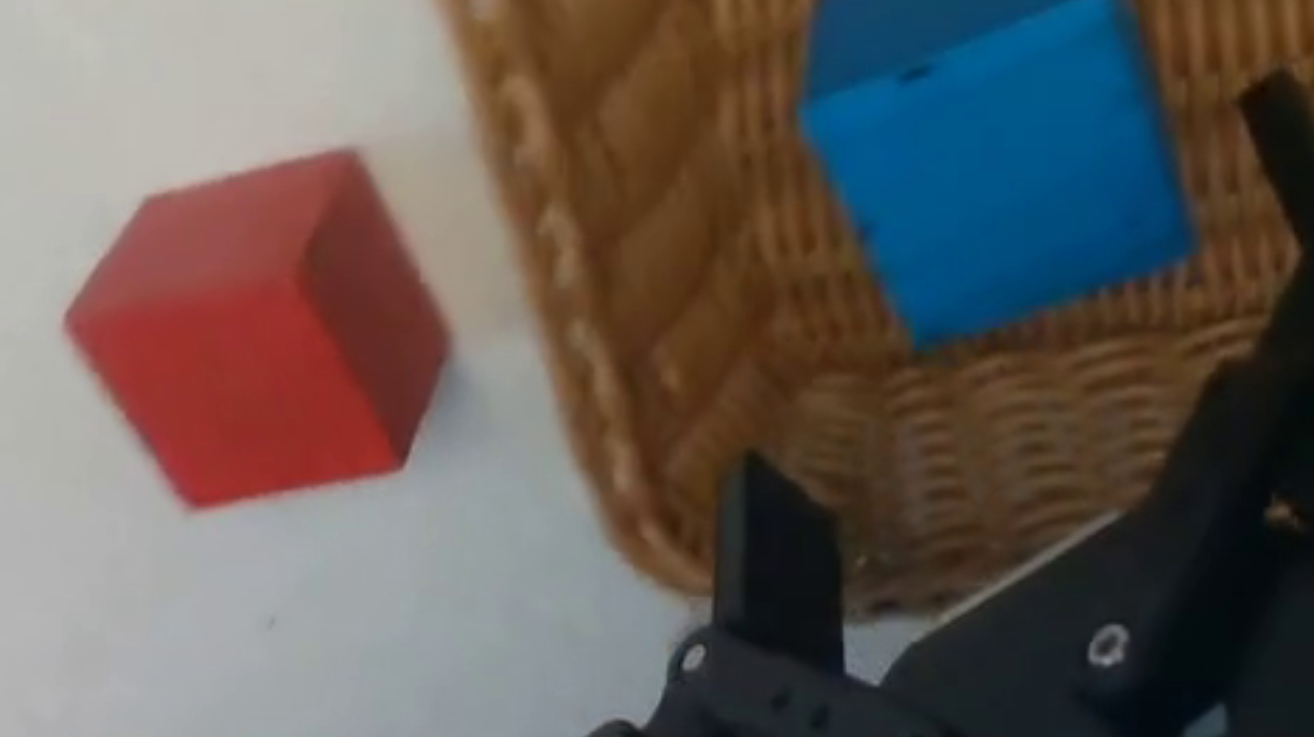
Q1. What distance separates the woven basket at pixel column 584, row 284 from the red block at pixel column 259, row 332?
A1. 67 millimetres.

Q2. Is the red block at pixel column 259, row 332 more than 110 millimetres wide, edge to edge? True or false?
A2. False.

